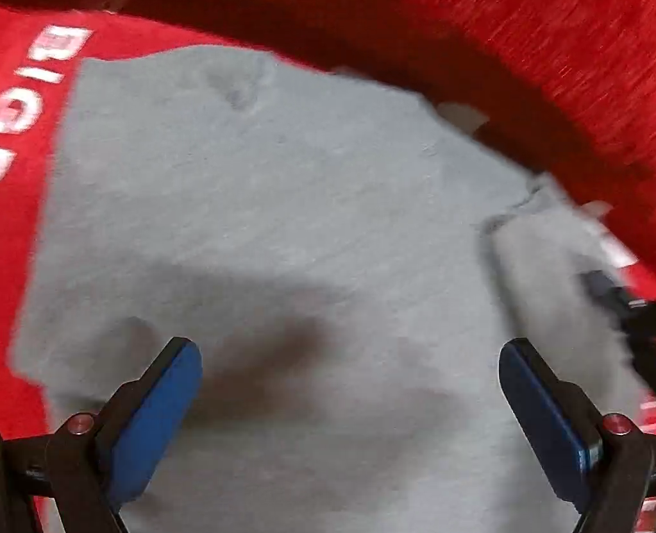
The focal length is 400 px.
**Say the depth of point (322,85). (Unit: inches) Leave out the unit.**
8.7

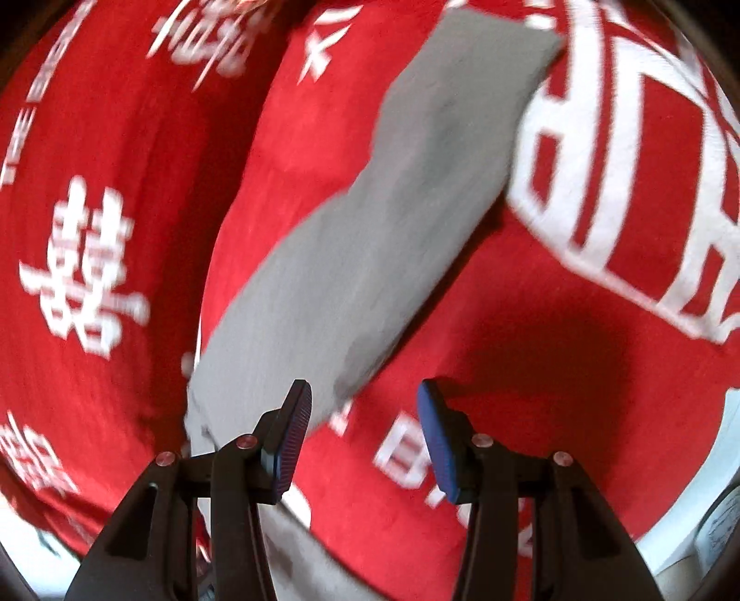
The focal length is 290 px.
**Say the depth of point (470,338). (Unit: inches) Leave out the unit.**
5.1

